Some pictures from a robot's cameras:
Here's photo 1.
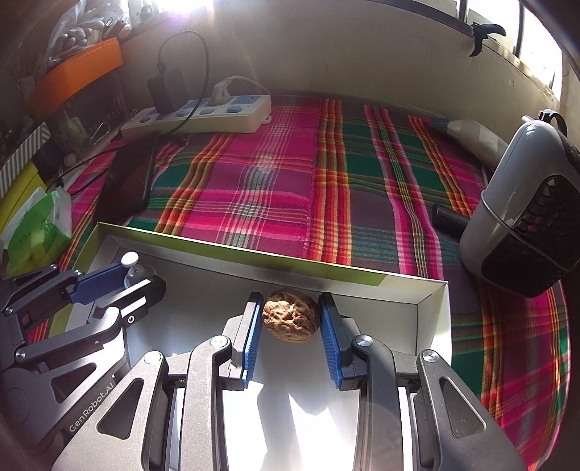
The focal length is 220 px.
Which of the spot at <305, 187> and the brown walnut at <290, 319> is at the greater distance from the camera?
The spot at <305, 187>.

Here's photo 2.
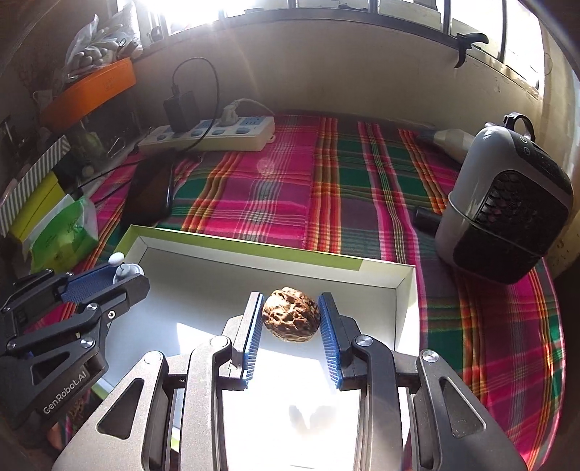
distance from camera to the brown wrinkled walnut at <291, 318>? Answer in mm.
98mm.

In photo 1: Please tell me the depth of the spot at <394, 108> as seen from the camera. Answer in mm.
294mm.

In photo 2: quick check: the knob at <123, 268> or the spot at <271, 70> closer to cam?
The knob at <123, 268>.

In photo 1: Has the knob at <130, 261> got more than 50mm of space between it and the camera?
Yes.

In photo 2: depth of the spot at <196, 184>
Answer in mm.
250mm.

